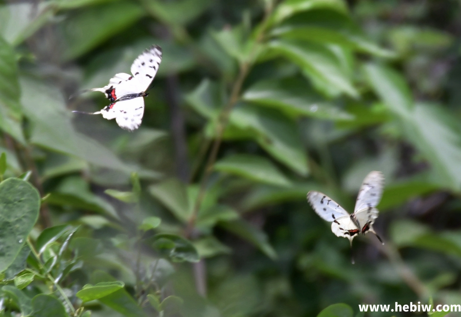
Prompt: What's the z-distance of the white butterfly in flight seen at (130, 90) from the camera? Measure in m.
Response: 0.478 m.

